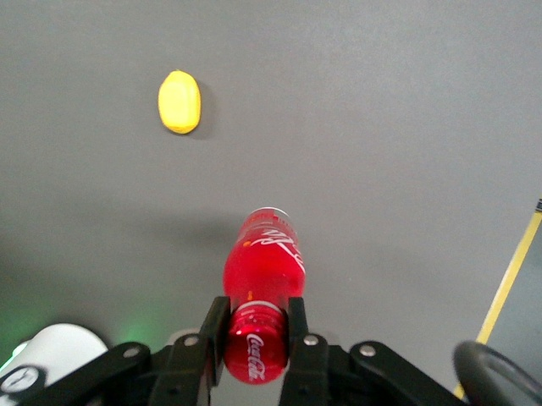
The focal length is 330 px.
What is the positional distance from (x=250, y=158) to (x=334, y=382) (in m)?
0.405

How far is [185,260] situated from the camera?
52.4cm

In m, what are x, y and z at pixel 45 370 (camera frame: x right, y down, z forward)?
(-0.345, 0.251, 0.486)

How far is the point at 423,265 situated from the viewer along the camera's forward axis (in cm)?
51.1

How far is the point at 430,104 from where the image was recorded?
1.486 ft

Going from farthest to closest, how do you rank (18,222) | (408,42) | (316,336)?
(18,222), (408,42), (316,336)

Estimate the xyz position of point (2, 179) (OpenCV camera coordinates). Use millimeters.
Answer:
(-424, -37, 502)

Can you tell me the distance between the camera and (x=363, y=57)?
44.2 centimetres

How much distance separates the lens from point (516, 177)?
472 millimetres

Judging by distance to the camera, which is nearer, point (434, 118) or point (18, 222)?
point (434, 118)

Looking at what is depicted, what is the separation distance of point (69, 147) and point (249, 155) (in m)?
0.273

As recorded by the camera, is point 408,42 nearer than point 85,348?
Yes

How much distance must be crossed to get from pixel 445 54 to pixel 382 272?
0.327 metres

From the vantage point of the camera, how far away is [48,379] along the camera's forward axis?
0.476 meters

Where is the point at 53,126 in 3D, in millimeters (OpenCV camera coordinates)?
(-329, -114, 480)

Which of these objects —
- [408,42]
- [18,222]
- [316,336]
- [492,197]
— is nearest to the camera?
[316,336]

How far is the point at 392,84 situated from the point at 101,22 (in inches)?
16.11

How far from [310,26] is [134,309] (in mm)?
519

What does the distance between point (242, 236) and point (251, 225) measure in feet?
0.078

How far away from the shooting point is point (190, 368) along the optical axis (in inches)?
3.40

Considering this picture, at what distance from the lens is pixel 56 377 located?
48.2 cm

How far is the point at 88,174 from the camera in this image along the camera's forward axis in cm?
49.5

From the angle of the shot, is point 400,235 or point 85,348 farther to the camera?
point 85,348
